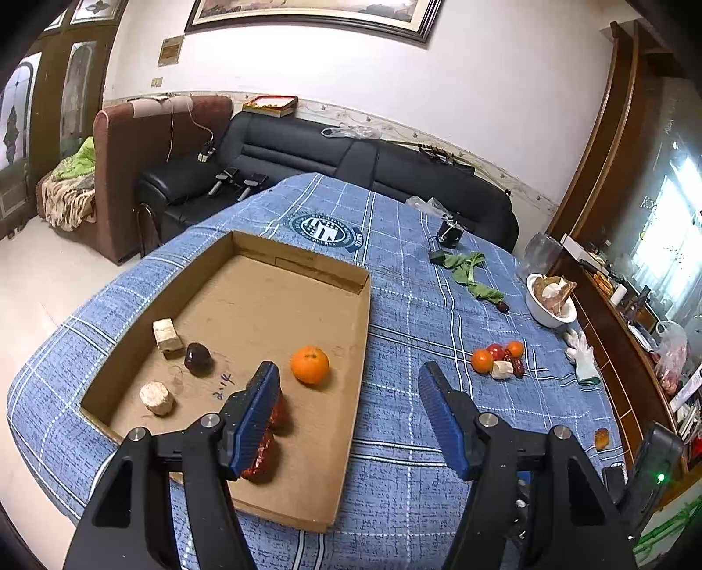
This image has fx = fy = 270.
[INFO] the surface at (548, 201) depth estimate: 1.34 m
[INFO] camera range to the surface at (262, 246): 0.36 m
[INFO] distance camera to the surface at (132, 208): 1.09 m
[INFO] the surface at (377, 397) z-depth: 0.26 m
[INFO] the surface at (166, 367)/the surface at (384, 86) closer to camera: the surface at (166, 367)
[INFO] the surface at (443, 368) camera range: 0.32 m
